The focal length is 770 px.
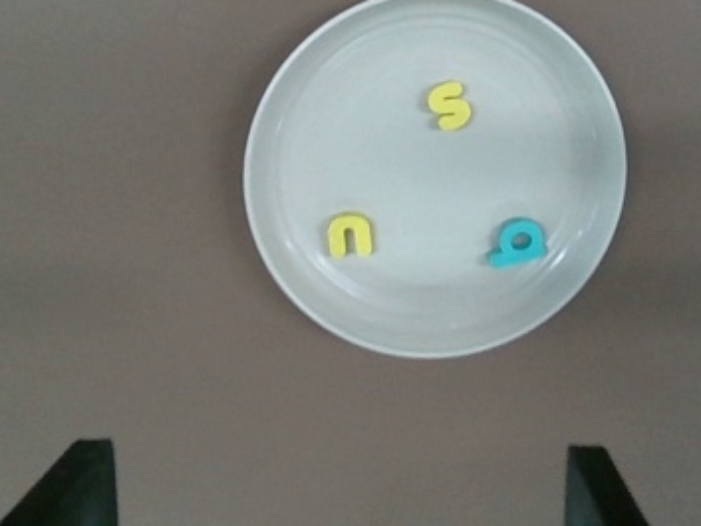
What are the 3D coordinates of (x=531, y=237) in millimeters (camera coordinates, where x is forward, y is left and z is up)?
(418, -99, 14)

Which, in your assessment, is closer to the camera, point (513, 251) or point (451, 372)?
point (513, 251)

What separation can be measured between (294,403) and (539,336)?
5.89 inches

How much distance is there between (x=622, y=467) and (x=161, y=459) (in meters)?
0.283

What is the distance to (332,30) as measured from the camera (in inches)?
14.38

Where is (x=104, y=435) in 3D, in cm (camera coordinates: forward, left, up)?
(47.8, 14.6, -10.1)

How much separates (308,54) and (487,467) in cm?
27.5

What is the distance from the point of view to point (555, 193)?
0.411m

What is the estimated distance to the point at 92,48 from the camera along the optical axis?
0.394 meters

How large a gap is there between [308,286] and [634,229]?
0.609 feet

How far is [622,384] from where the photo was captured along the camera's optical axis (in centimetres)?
46.2

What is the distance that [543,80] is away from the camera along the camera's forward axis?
0.385 meters

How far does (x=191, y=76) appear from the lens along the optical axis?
0.399 metres

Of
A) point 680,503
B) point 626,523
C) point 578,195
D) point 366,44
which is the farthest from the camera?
point 680,503

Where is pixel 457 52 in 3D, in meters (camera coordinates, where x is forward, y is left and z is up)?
(0.384, -0.055, 0.108)

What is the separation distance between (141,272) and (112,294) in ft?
0.072

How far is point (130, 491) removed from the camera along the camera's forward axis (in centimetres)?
49.3

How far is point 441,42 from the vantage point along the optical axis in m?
0.381

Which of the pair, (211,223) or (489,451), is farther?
(489,451)

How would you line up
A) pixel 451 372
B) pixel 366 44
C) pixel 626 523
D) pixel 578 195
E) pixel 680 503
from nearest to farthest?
pixel 626 523 → pixel 366 44 → pixel 578 195 → pixel 451 372 → pixel 680 503

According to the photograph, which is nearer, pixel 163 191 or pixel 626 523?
pixel 626 523

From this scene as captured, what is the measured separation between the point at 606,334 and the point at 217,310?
0.743ft

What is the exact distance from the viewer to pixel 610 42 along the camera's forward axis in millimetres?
389
